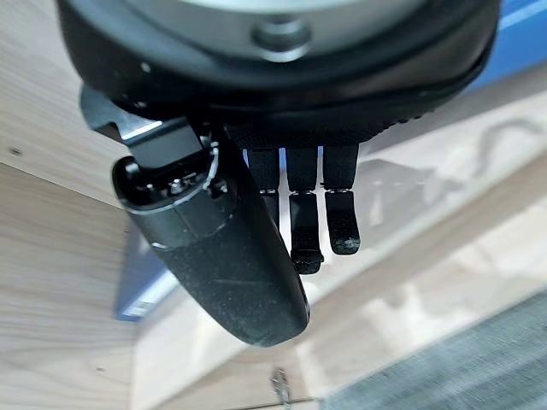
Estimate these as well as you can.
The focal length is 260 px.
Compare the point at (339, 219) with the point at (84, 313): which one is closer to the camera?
The point at (339, 219)

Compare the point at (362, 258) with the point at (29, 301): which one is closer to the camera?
The point at (362, 258)

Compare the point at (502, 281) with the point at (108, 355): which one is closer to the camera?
The point at (108, 355)

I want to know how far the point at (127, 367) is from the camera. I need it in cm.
31.8 cm

